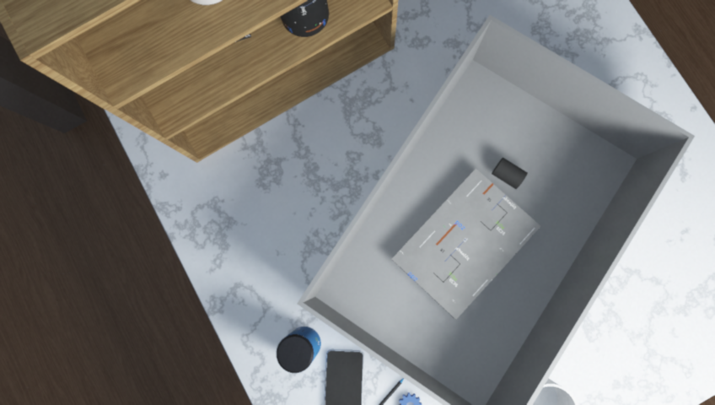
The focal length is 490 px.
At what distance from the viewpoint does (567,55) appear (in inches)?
40.42

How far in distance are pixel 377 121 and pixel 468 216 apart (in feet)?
0.89

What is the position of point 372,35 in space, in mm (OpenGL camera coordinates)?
(31, 350, -1038)

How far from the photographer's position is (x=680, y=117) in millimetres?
1001

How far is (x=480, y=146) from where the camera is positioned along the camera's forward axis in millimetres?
1006

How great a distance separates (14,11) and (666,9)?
2104 mm

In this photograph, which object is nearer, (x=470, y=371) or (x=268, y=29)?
(x=268, y=29)

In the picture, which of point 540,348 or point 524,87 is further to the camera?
point 524,87

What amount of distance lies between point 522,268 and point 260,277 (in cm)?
51.9

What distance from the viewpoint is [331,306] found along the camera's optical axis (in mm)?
975

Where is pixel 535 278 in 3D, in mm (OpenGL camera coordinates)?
(350, -148, -968)

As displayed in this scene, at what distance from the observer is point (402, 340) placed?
96.2 centimetres

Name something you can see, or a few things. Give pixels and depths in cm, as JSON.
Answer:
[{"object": "cylinder", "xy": [509, 173], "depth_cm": 95.7}, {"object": "can", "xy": [298, 349], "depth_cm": 85.1}, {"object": "book", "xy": [465, 243], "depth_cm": 95.1}]

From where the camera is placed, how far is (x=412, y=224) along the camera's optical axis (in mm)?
990

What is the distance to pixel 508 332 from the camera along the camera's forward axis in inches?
37.64

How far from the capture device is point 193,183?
3.351ft

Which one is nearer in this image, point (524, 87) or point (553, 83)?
point (553, 83)

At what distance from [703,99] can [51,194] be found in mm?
2454
